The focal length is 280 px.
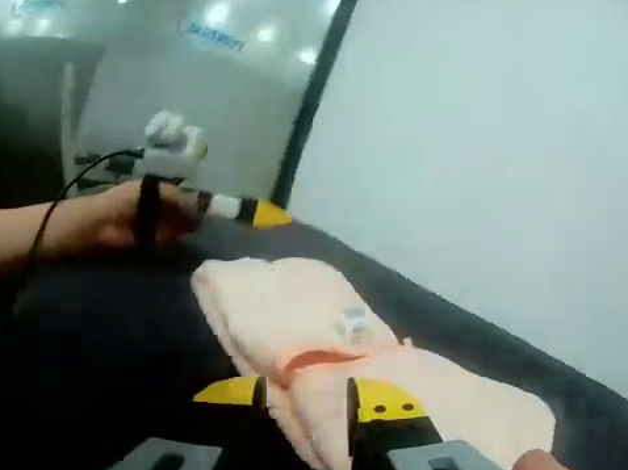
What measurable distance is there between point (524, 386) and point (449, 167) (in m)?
0.494

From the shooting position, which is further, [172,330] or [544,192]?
[544,192]

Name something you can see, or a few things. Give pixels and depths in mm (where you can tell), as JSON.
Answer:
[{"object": "glass partition", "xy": [155, 55]}, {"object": "peach towel", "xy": [326, 317]}, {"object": "black table", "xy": [89, 330], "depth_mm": 140}, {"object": "small white tag", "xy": [354, 322], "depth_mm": 234}]

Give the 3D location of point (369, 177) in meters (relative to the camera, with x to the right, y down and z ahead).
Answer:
(0.156, -0.161, 0.756)

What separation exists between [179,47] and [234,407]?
0.924 metres

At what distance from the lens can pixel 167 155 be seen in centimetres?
25.9

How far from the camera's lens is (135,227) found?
26.4 cm

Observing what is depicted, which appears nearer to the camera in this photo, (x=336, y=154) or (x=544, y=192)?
(x=544, y=192)

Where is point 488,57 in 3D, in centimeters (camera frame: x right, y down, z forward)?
(42.8, -44.9, 47.9)

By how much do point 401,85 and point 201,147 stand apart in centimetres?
64.4

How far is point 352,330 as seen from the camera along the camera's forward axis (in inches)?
8.88

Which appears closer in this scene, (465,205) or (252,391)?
(252,391)

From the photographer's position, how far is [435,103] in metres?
0.607

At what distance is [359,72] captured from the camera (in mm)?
817

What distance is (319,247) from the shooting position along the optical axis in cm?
64.7

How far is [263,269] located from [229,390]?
184mm

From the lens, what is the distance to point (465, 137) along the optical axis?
1.786 ft

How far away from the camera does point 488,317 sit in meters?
0.475
